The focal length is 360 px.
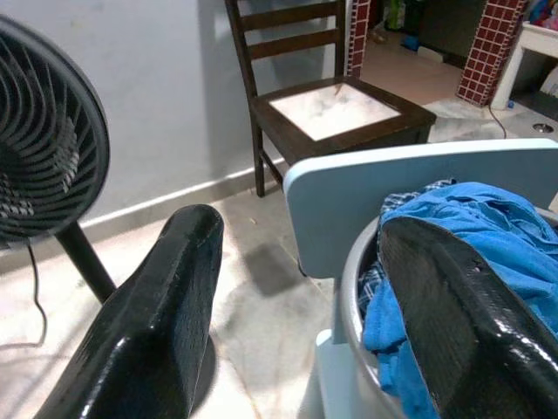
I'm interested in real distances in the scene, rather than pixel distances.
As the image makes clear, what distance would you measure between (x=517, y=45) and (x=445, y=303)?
2.086 metres

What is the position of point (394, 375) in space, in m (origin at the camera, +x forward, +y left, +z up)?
(0.280, -0.091, -0.135)

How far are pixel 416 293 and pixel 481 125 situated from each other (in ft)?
6.433

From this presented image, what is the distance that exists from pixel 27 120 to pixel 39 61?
0.062 metres

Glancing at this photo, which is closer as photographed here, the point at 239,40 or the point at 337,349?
the point at 337,349

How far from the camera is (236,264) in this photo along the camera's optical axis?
1.138 meters

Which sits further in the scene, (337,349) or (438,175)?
(337,349)

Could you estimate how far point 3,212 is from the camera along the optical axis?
1.303 feet

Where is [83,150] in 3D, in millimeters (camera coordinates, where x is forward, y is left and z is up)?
(395, 223, 64)

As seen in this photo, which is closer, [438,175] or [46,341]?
[438,175]

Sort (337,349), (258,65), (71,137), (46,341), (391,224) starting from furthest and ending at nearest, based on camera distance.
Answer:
(258,65) > (46,341) > (337,349) > (71,137) > (391,224)

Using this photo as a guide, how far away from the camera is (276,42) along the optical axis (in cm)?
103.6

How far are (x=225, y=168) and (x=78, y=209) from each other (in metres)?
0.904

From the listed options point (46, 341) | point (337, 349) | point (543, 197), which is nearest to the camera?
point (543, 197)

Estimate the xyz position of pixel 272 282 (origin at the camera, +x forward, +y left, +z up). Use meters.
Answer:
(1.082, 0.027, -0.230)

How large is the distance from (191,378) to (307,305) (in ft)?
3.218

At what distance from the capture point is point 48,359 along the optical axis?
91.5 centimetres

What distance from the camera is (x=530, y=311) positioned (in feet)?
0.199

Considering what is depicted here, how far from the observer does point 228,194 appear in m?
1.371

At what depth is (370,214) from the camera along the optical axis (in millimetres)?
473

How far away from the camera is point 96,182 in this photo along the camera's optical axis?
0.417 m

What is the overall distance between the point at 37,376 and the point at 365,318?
0.946 m

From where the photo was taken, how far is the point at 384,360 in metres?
0.296
